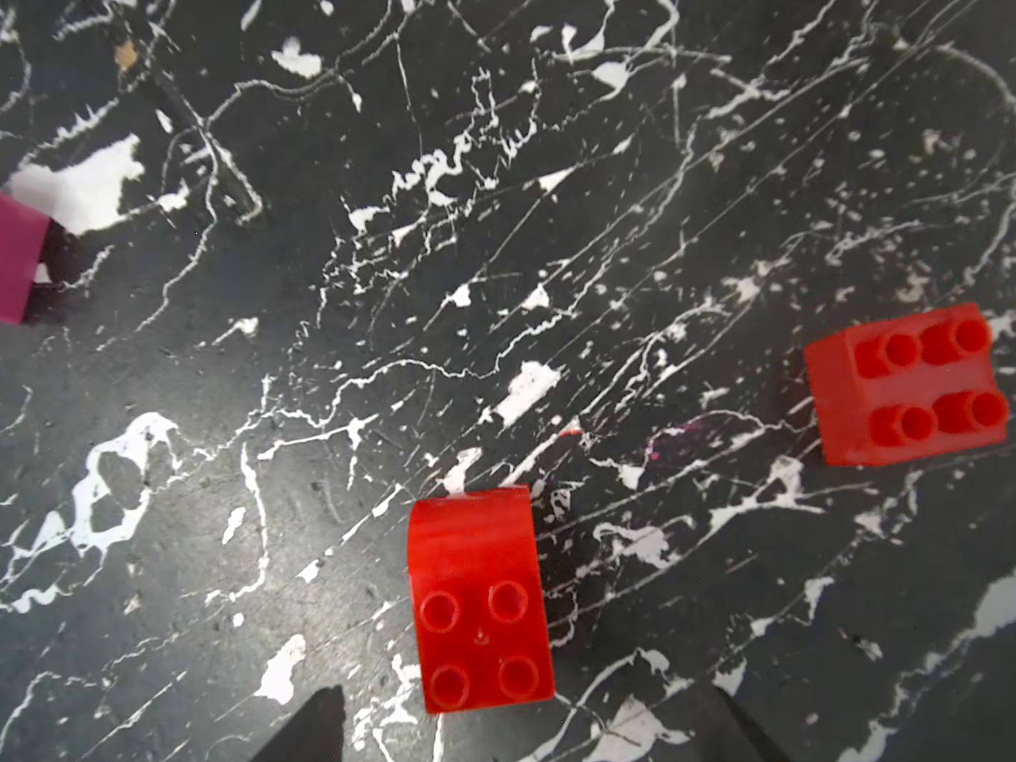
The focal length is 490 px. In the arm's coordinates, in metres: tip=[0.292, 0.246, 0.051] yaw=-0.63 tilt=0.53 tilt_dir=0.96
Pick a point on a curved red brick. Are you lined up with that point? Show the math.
Curved red brick: pixel (481, 605)
Where the gripper would land: (524, 715)
Error right in the picture ≈ -0.009 m
Error up in the picture ≈ 0.019 m
Picture right, in the arm's axes = (cos(yaw), sin(yaw)) = (cos(-0.63), sin(-0.63)) = (0.808, -0.589)
Picture up, in the arm's axes = (-sin(yaw), cos(yaw)) = (0.589, 0.808)
Move = error right · picture right + error up · picture up = -0.009 · (0.808, -0.589) + 0.019 · (0.589, 0.808) = (0.004, 0.021) m
Goal = tip + move = (0.292, 0.246) + (0.004, 0.021) = (0.296, 0.267) m
Length of the move = √(0.004² + 0.021²) = 0.021 m
Lined up (within 0.02 m)? 0.021 ≥ 0.02, so no
